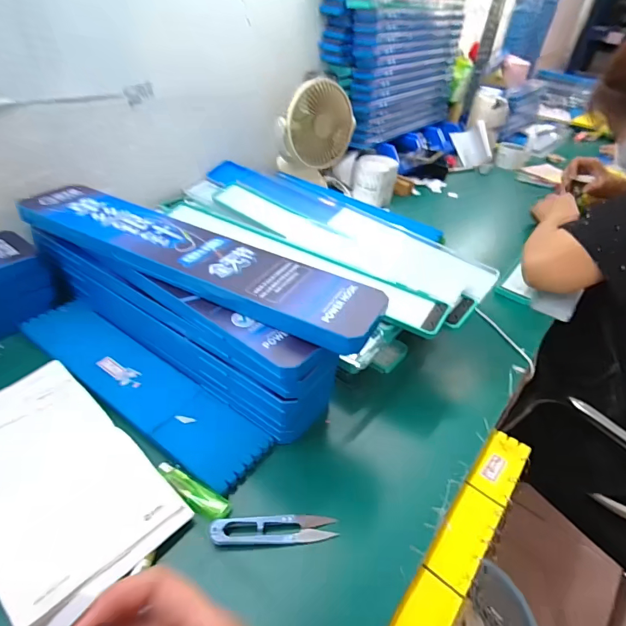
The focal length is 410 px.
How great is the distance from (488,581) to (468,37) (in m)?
1.660

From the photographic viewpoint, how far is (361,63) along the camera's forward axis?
868 mm

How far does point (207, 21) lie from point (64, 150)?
1.017 ft

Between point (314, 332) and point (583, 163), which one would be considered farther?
point (583, 163)

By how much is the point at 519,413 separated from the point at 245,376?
0.564 m

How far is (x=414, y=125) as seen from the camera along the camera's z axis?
1.216 m

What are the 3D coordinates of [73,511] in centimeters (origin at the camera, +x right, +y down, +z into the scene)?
(-26.3, 21.8, 45.2)

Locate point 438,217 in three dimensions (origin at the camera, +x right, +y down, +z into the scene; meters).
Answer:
(0.320, -0.243, 1.049)

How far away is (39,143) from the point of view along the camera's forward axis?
1.726 feet

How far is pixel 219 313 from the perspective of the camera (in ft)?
1.307

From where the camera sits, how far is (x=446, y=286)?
2.284 feet

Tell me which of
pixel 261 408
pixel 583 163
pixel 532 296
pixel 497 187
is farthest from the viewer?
pixel 497 187

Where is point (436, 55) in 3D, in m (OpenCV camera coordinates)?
(0.323, -0.676, 1.078)

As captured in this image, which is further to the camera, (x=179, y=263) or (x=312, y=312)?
(x=179, y=263)

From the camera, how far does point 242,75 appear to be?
0.737 metres

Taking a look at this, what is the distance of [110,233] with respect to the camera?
0.457 meters

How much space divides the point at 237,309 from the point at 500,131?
4.457 feet

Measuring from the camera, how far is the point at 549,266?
625mm

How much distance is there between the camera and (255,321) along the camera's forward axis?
1.277ft

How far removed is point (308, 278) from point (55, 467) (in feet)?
1.091

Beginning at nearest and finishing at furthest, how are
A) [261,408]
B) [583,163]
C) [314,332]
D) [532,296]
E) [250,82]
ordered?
[314,332], [261,408], [532,296], [250,82], [583,163]

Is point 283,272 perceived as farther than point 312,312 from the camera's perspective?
Yes
